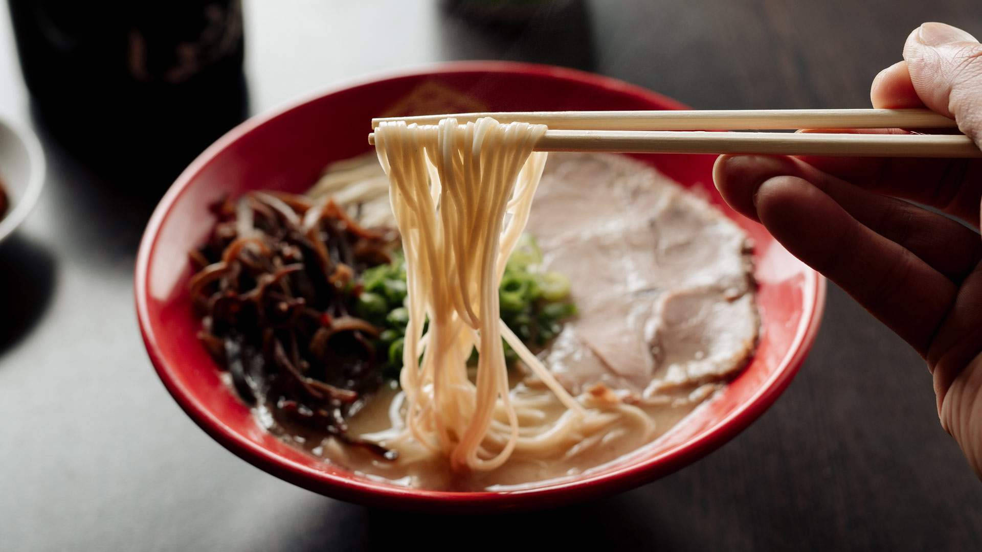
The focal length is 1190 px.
The chashu pork at (641, 279) has a width of 8.1 centimeters.
From the viewpoint of this photo, the noodle at (461, 298) is 32.3 centimeters away.
The camera sees the wooden chopsticks at (705, 121) at a depth of 31.1 centimeters.
